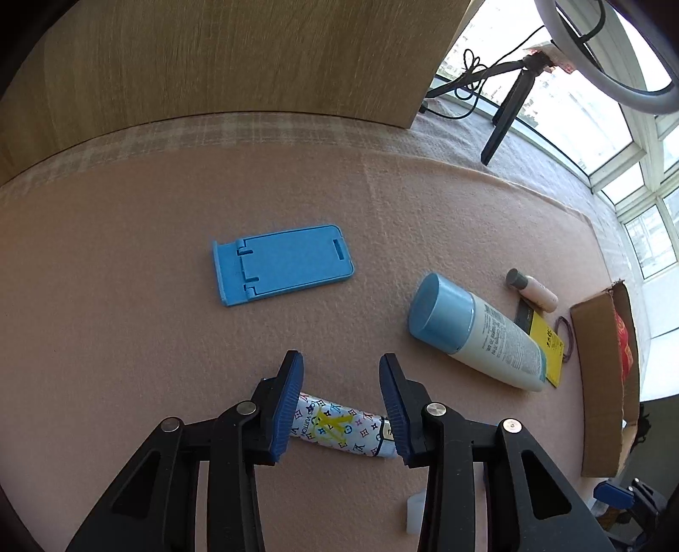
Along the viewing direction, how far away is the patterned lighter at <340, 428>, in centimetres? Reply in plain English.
The range from the camera to the patterned lighter at <340, 428> is 12 cm.
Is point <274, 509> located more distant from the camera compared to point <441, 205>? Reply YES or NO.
NO
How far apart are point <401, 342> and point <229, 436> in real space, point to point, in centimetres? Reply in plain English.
Point <401, 342> and point <229, 436> are 11 cm apart.
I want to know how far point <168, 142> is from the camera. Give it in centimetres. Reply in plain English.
Point <168, 142> is at a depth of 15 cm.
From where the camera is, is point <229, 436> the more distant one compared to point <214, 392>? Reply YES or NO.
NO
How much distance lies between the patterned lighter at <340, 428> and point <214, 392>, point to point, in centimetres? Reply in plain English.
Going straight from the patterned lighter at <340, 428> to point <214, 392> covers 7 cm.
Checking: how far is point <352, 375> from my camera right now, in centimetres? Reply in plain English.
Judging by eye, point <352, 375> is 14 cm from the camera.
